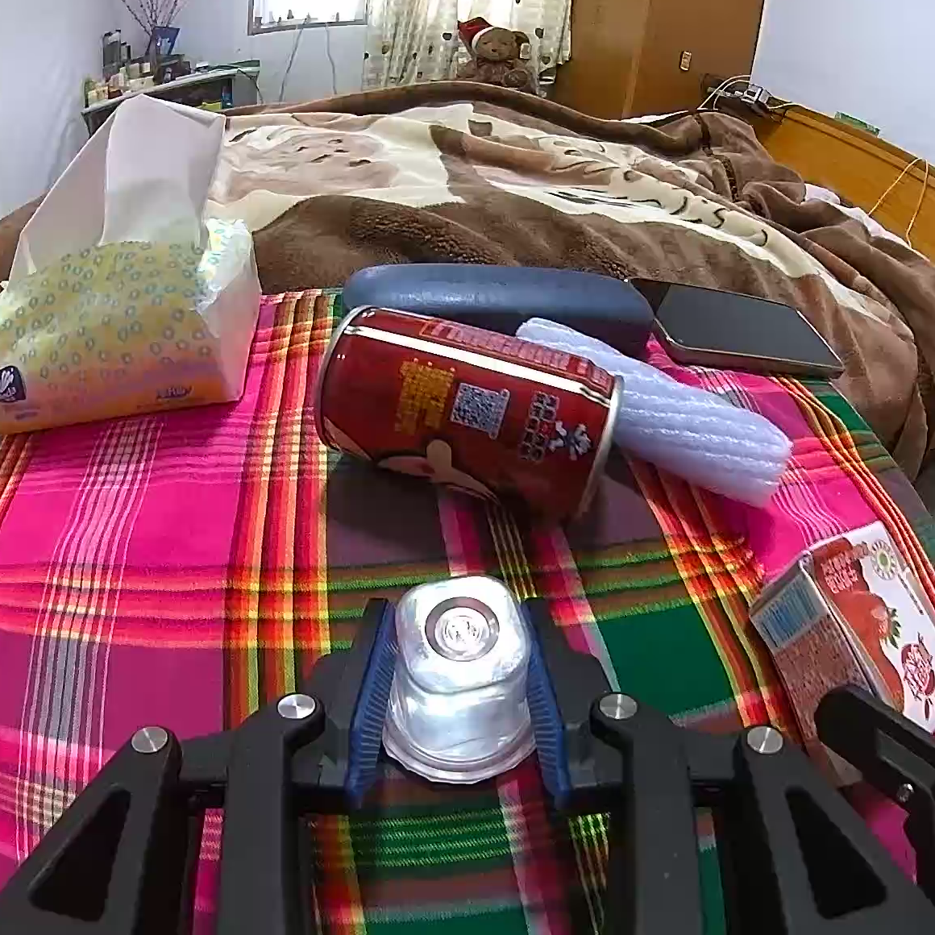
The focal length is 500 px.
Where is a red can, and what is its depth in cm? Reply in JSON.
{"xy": [490, 415], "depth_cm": 12.8}
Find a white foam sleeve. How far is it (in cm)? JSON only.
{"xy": [683, 430], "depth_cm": 15.8}
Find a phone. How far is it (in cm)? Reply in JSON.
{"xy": [709, 327], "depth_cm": 24.5}
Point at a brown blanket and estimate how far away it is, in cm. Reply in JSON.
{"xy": [436, 171], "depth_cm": 60.5}
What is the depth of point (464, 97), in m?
1.041
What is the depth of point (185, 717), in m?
0.104
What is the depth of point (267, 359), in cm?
20.4
